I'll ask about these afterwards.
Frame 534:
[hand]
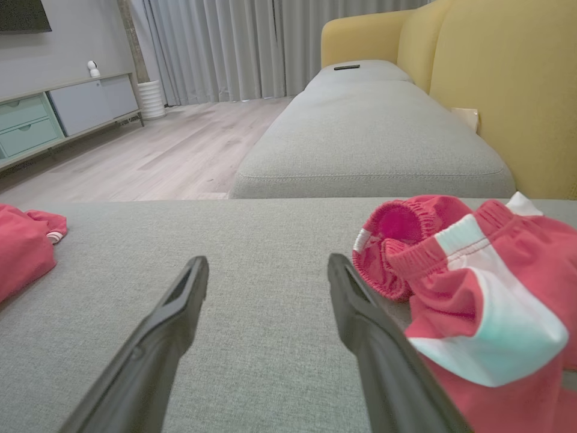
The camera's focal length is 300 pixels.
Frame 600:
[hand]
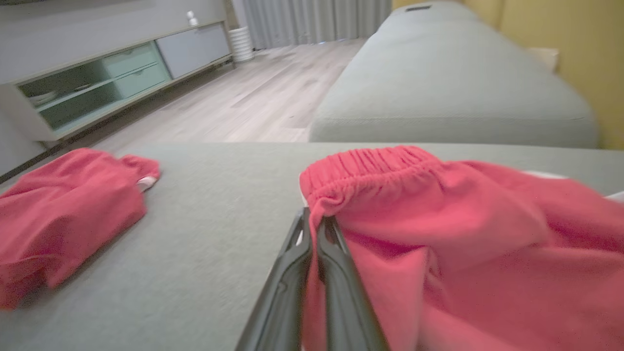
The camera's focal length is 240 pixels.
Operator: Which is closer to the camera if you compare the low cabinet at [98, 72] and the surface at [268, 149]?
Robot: surface at [268, 149]
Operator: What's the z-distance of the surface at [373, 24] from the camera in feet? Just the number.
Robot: 10.0
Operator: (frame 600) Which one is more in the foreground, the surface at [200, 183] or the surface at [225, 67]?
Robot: surface at [200, 183]
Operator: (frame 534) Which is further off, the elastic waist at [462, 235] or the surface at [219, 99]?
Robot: surface at [219, 99]
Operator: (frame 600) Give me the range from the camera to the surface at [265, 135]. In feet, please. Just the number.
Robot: 4.2
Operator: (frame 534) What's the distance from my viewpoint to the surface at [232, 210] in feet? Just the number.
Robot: 1.3
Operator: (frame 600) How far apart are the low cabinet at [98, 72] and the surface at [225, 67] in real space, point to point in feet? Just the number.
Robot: 5.3
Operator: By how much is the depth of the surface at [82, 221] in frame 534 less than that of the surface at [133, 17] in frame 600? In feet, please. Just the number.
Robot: 5.3
